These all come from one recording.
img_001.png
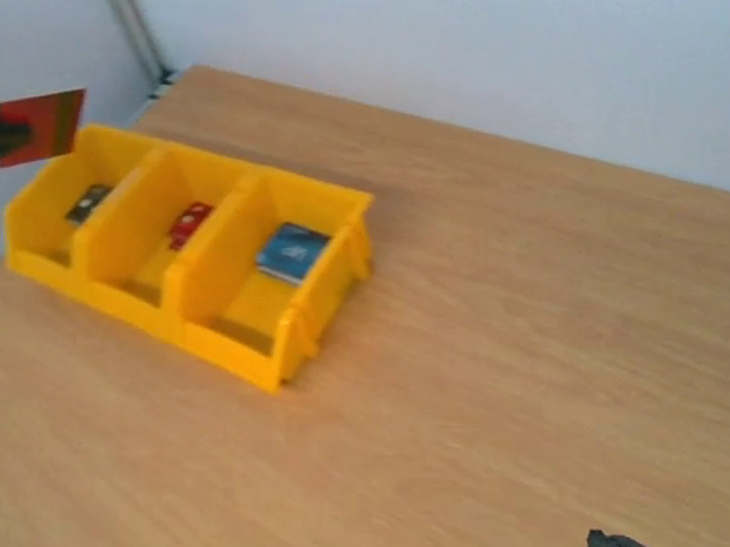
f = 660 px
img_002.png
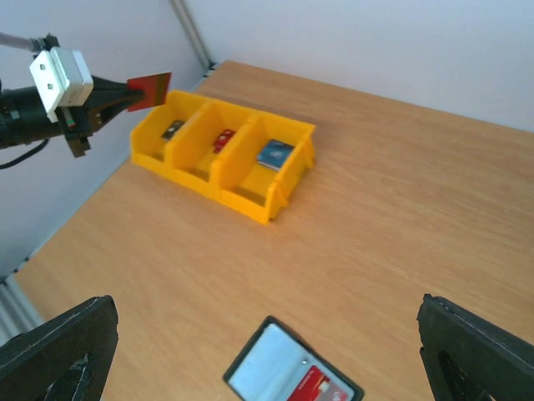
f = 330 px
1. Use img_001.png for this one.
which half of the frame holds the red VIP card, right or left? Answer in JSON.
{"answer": "left"}
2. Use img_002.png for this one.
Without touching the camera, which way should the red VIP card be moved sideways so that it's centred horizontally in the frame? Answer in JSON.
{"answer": "right"}
